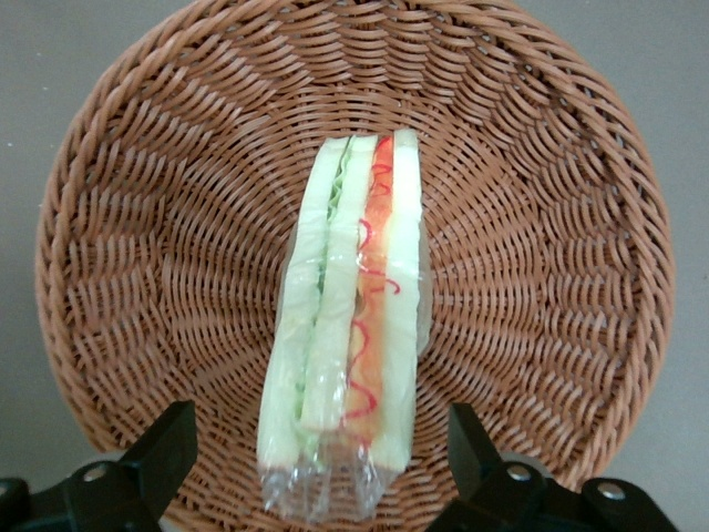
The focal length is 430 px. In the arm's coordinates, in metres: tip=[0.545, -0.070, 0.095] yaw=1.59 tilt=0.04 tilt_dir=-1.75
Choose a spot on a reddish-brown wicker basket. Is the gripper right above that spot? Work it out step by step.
Reddish-brown wicker basket: pixel (178, 177)
Where the gripper would land: (325, 409)
Offset right in the image ≈ -0.085 m
Offset up in the image ≈ 0.093 m
Image right, in the arm's axes = (cos(yaw), sin(yaw)) = (cos(1.59), sin(1.59)) = (-0.019, 1.000)
Image up, in the arm's axes = (-sin(yaw), cos(yaw)) = (-1.000, -0.019)
Move = offset right × image right + offset up × image up = -0.085 × (-0.019, 1.000) + 0.093 × (-1.000, -0.019) = (-0.091, -0.087) m
Goal = tip + move = (0.545, -0.070) + (-0.091, -0.087) = (0.454, -0.157) m
Distance to move = √((-0.091)² + (-0.087)²) = 0.126 m
Lined up (within 0.02 m)? 0.126 ≥ 0.02, so no
